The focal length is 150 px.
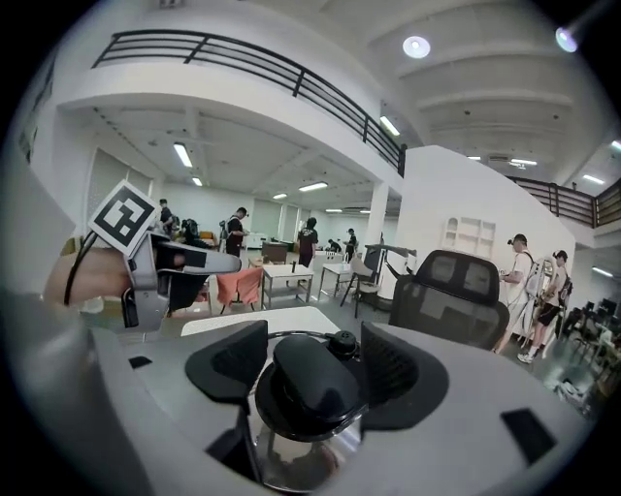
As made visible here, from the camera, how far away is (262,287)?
2.132m

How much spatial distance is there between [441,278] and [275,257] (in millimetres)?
4551

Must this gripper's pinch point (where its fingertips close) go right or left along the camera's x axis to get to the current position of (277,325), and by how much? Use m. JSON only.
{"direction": "left", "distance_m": 0.149}

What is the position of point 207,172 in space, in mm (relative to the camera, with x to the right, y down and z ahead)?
(-3253, -2319, 3516)

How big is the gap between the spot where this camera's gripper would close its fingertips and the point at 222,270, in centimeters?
14.4

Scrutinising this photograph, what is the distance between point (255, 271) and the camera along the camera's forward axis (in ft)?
6.270

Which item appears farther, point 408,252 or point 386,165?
point 386,165

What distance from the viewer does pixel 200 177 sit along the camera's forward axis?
12.711 ft

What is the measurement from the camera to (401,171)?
3293 mm

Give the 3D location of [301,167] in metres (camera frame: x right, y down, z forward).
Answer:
(-0.341, -1.978, 3.212)

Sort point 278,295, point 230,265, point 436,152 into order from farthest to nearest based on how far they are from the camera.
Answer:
point 436,152, point 278,295, point 230,265

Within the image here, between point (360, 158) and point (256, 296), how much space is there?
2.823 metres

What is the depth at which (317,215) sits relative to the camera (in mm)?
5853

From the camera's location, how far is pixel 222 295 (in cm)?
175.1

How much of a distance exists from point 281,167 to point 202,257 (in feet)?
11.932

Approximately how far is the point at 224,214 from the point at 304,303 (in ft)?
16.175

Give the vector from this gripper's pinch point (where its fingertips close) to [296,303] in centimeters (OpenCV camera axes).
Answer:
(-29.9, 80.7, 214.7)

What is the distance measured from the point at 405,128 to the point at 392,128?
1.561 ft

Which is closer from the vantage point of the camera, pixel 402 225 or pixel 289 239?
pixel 402 225

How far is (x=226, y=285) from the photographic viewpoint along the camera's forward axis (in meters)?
1.688

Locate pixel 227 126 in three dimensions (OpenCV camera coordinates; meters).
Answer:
(-1.413, -1.989, 1.726)

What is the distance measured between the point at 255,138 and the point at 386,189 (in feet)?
9.077

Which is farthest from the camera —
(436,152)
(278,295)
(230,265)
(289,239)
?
(289,239)

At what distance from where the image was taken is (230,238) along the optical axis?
290.2cm

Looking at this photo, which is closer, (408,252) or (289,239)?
(408,252)

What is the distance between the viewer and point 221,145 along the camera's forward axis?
2271 mm

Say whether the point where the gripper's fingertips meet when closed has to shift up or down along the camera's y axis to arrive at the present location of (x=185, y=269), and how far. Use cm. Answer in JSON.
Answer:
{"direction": "up", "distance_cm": 2.8}
